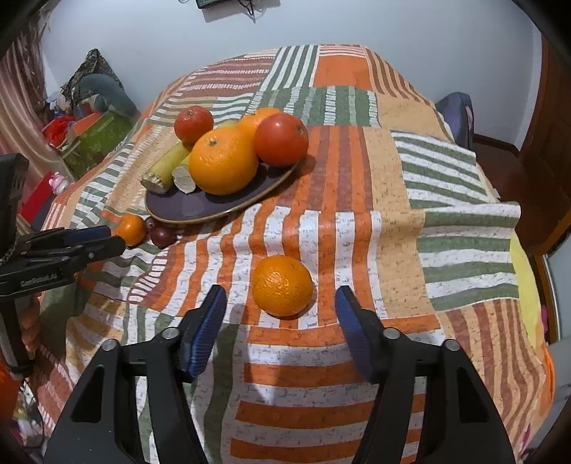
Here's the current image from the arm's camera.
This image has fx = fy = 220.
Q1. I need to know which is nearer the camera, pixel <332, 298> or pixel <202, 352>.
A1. pixel <202, 352>

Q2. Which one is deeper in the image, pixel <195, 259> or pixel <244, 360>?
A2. pixel <195, 259>

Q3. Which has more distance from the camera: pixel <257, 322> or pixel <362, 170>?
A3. pixel <362, 170>

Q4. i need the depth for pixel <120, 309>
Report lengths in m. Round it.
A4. 0.14

